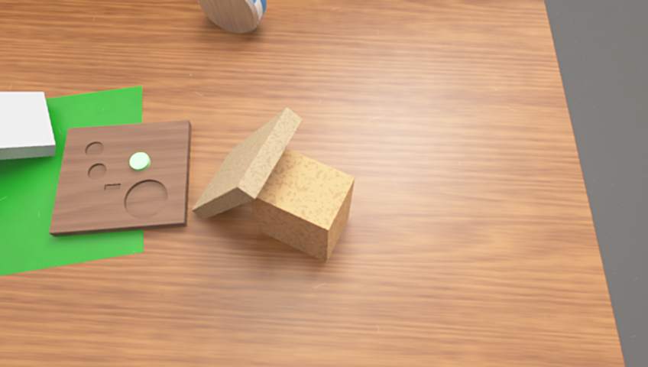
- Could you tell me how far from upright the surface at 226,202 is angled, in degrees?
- Approx. 0°
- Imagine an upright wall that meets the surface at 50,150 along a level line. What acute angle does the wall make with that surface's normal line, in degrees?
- Approx. 90°
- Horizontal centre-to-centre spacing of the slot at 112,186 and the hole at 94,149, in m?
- Approx. 0.056 metres
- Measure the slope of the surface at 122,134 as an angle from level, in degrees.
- Approx. 0°
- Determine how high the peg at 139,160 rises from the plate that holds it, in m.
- Approx. 0.006 metres
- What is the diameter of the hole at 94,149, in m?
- Approx. 0.021 metres
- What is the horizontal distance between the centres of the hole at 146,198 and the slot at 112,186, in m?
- Approx. 0.042 metres
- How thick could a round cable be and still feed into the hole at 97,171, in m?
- Approx. 0.021 metres
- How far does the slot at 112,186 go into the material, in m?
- Approx. 0.003 metres
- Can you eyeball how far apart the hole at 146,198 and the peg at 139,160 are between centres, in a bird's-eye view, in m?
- Approx. 0.046 metres
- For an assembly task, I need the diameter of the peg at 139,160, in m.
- Approx. 0.020 metres
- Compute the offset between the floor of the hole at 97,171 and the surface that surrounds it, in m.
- Approx. 0.005 metres
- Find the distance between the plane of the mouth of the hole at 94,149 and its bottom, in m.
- Approx. 0.004 metres
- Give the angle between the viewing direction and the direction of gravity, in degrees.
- Approx. 26°
